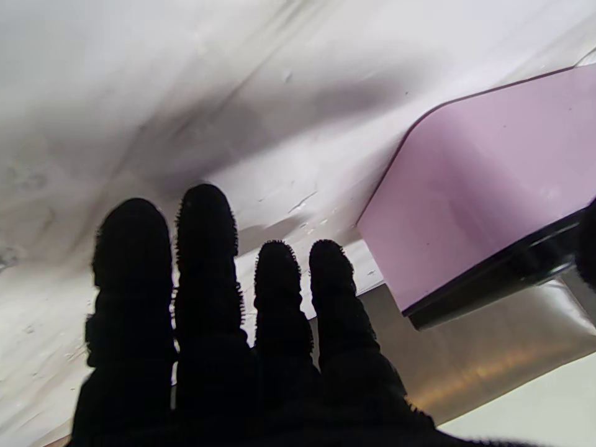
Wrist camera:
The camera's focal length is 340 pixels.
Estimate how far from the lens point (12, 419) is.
Around 10.3 inches.
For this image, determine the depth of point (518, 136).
Around 5.4 inches.
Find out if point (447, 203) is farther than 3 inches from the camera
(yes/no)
Yes.
